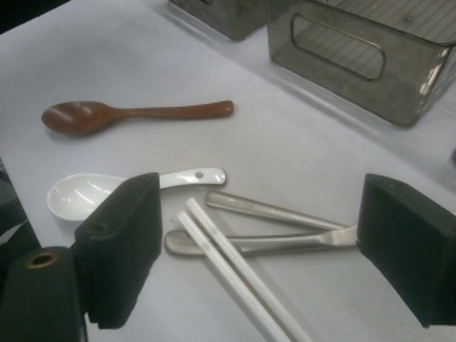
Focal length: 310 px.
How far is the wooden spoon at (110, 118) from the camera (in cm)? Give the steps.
Real size ≈ 16.7 cm
Opposite edges: (42, 118), (218, 118)
Size in the image = 218 - 42 = 176 px
Depth = focal length * real size / size in the image = 310 * 16.7 / 176 = 29.4 cm
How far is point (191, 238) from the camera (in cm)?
21.3
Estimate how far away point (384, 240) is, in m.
0.087
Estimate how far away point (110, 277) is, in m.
0.067
